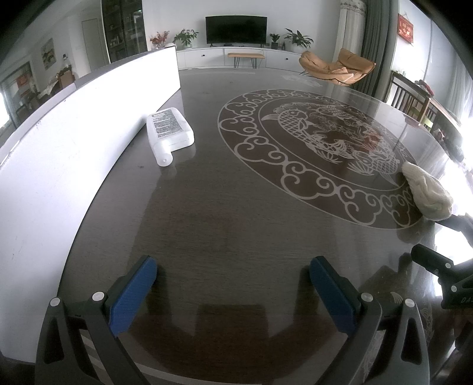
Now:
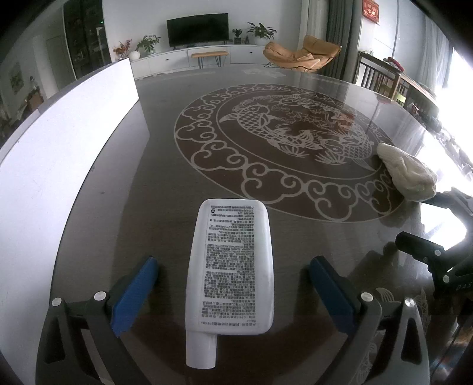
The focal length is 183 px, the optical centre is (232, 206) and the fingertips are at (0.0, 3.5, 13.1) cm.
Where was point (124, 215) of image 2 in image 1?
[163, 190]
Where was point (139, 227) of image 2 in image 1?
[179, 205]
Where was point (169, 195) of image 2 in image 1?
[212, 178]
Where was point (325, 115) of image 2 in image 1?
[358, 129]
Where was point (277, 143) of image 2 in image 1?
[314, 147]
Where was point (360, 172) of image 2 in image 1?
[385, 185]
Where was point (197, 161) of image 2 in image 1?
[241, 151]
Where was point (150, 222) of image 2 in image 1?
[191, 201]
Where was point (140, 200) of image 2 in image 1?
[182, 180]
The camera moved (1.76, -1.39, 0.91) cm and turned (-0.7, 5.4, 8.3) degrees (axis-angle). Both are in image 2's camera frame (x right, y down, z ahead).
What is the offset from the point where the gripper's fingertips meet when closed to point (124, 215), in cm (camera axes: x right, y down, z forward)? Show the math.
Same point in image 1: (163, 190)
Lens distortion: too large to triangulate
Depth ≈ 14.2 cm
Right of the camera ≈ -9.6 cm
Down from the camera ≈ 0.8 cm
From the fingertips = (right, down, depth) - fingertips = (-9.6, 0.8, 14.2) - (0.0, 3.5, 13.1) = (-9.6, -2.7, 1.1) cm
Would closing now pinch that exact spot? no
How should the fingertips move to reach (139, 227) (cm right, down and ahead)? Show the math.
Same point in image 1: (179, 205)
Lens distortion: too large to triangulate
Depth ≈ 13.6 cm
Right of the camera ≈ -7.6 cm
Down from the camera ≈ 1.7 cm
From the fingertips = (right, down, depth) - fingertips = (-7.6, 1.7, 13.6) - (0.0, 3.5, 13.1) = (-7.6, -1.8, 0.5) cm
Would closing now pinch that exact spot? no
